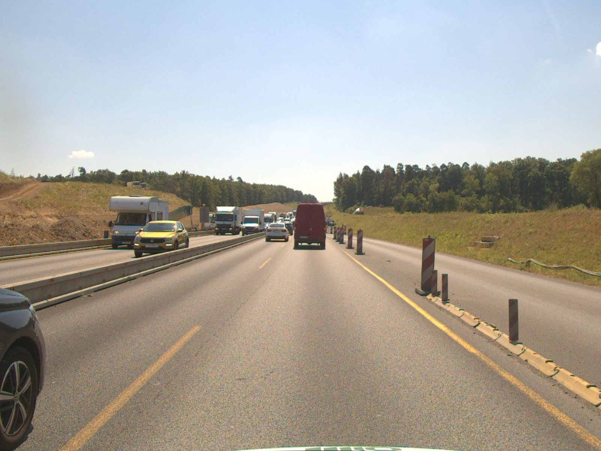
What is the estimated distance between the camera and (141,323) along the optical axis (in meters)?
9.38

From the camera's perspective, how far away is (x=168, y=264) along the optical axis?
20547 mm

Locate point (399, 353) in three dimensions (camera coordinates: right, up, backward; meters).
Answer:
(1.21, -1.49, -7.38)

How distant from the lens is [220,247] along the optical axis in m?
32.1

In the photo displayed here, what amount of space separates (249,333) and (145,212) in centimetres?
2899

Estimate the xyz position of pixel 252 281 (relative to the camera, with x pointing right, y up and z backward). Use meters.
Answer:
(-1.27, -1.41, -16.18)

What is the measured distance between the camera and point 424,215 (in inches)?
2887

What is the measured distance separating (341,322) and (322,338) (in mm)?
1514

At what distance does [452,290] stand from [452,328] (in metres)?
5.43

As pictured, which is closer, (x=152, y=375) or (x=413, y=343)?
(x=152, y=375)

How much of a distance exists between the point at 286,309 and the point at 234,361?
13.4 feet

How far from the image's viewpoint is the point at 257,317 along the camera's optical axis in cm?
999

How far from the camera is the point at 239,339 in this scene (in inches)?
324

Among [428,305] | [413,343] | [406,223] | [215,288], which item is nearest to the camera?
[413,343]

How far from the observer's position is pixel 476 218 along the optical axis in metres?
48.4

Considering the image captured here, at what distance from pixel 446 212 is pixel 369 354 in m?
56.5

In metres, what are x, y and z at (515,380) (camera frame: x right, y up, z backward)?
(2.16, -1.48, -6.04)

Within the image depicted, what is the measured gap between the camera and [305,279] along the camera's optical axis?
1668cm

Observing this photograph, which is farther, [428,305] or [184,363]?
[428,305]

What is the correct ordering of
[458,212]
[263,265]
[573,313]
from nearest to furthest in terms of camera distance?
[573,313] → [263,265] → [458,212]

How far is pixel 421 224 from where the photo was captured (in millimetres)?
65999

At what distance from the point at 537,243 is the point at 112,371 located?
28499 millimetres
